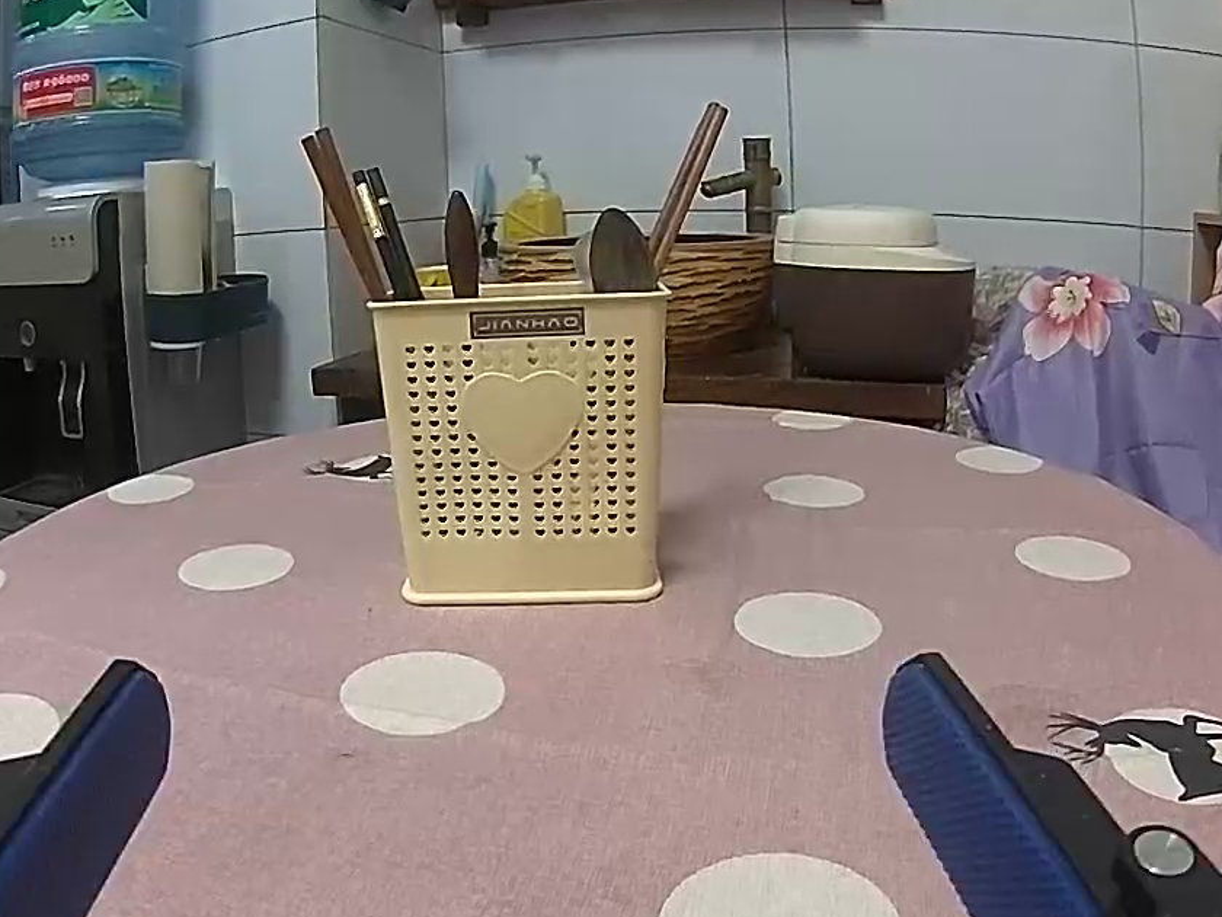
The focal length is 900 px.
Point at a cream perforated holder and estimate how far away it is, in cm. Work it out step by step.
Position in the image: (520, 393)
Edges: (390, 443), (659, 443)
Span in the image = 659 - 390 = 269 px
True span ~ 13.0 cm
Distance = focal length * true span / span in the image = 900 * 13.0 / 269 = 43.5 cm
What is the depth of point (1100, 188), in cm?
118.0
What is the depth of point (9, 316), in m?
1.059
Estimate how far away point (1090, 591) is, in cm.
40.0
